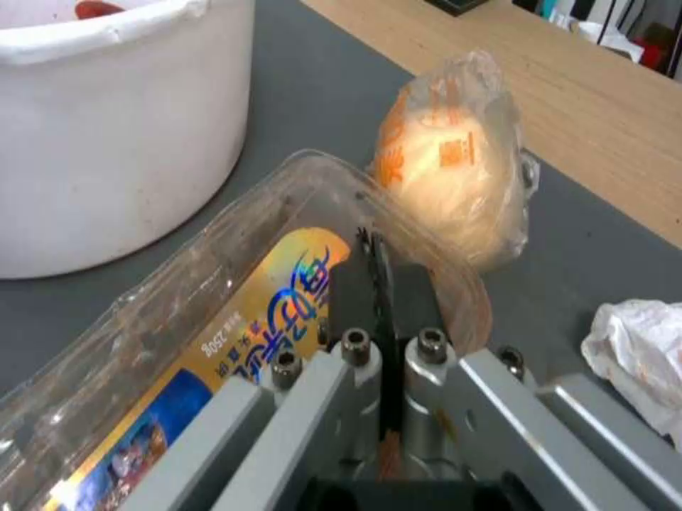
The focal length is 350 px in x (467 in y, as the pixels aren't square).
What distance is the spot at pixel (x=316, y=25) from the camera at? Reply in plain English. From the viewpoint of this photo, the spot at pixel (x=316, y=25) is 34.5 cm away.
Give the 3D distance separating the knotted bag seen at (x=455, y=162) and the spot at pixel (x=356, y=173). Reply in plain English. The straight-line distance between the knotted bag seen at (x=455, y=162) and the spot at pixel (x=356, y=173) is 6.6 cm.
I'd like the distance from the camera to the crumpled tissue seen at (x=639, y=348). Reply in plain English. The crumpled tissue seen at (x=639, y=348) has a depth from the camera of 14.9 cm.
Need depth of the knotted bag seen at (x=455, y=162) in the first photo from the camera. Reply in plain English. The range from the camera to the knotted bag seen at (x=455, y=162) in the first photo is 16.1 cm.
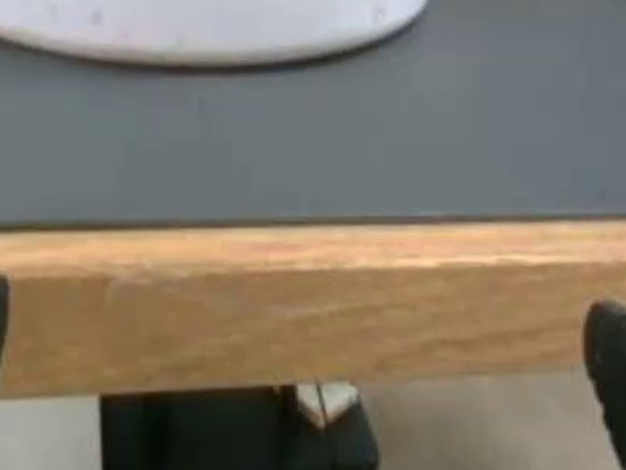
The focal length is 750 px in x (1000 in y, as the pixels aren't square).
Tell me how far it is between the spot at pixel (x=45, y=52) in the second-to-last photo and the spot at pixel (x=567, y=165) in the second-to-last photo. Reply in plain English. From the spot at pixel (x=45, y=52) in the second-to-last photo to the spot at pixel (x=567, y=165) in the second-to-last photo it is 31.3 cm.
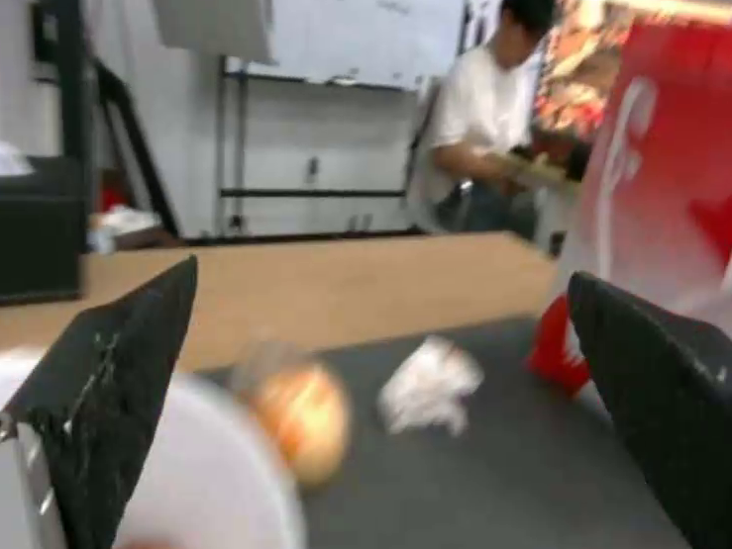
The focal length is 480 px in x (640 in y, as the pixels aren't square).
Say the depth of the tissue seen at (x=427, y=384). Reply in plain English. From the look of it, the tissue seen at (x=427, y=384) is 42.4 cm from the camera.
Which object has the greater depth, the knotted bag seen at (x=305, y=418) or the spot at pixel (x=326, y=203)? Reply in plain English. Measured from the camera, the farther of the knotted bag seen at (x=305, y=418) and the spot at pixel (x=326, y=203) is the spot at pixel (x=326, y=203).
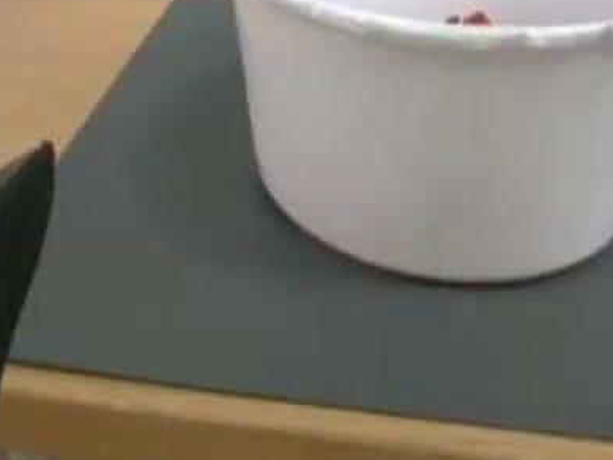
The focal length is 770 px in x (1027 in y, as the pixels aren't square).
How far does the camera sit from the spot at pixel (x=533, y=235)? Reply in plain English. The camera's distance to the spot at pixel (x=533, y=235) comes out to 32.8 cm.
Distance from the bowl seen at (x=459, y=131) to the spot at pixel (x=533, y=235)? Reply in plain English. The actual distance between the spot at pixel (x=533, y=235) and the bowl seen at (x=459, y=131) is close to 5.7 cm.
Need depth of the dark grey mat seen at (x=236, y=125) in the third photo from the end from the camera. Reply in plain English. The z-distance from the camera to the dark grey mat seen at (x=236, y=125) in the third photo from the end is 19.6 cm.
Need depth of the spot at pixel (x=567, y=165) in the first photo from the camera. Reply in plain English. The spot at pixel (x=567, y=165) in the first photo has a depth from the camera of 26.9 cm.
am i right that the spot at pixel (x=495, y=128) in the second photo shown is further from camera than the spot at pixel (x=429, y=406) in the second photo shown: No.
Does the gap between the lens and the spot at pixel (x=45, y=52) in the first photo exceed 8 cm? Yes.
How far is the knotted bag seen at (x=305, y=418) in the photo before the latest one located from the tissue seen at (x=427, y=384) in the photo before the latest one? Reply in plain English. The distance from the knotted bag seen at (x=305, y=418) in the photo before the latest one to the tissue seen at (x=427, y=384) in the photo before the latest one is 12.9 cm.
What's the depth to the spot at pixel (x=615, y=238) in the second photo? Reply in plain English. Seen from the camera, the spot at pixel (x=615, y=238) in the second photo lies at a depth of 17.9 cm.
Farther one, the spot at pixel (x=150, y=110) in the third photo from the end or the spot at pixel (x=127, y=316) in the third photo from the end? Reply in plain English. Measured from the camera, the farther of the spot at pixel (x=150, y=110) in the third photo from the end and the spot at pixel (x=127, y=316) in the third photo from the end is the spot at pixel (x=150, y=110) in the third photo from the end.
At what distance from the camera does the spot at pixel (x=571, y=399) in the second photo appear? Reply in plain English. The camera sees the spot at pixel (x=571, y=399) in the second photo at a depth of 150.8 cm.
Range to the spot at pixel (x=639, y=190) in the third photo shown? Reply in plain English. Relative to the camera, the spot at pixel (x=639, y=190) in the third photo shown sits at a depth of 38.7 cm.
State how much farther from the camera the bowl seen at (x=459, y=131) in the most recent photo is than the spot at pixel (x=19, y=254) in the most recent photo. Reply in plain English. From the camera, the bowl seen at (x=459, y=131) in the most recent photo is more distant than the spot at pixel (x=19, y=254) in the most recent photo by 18.1 cm.
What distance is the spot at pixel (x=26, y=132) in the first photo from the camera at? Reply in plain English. Measured from the camera, the spot at pixel (x=26, y=132) in the first photo is 11.5 cm away.
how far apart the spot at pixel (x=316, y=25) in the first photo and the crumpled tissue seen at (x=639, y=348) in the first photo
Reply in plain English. Straight-line distance, the spot at pixel (x=316, y=25) in the first photo to the crumpled tissue seen at (x=639, y=348) in the first photo: 32.1 cm.
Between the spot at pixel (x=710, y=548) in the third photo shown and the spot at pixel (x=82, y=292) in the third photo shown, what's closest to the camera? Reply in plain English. In the depth comparison of the spot at pixel (x=710, y=548) in the third photo shown and the spot at pixel (x=82, y=292) in the third photo shown, the closer one is the spot at pixel (x=710, y=548) in the third photo shown.
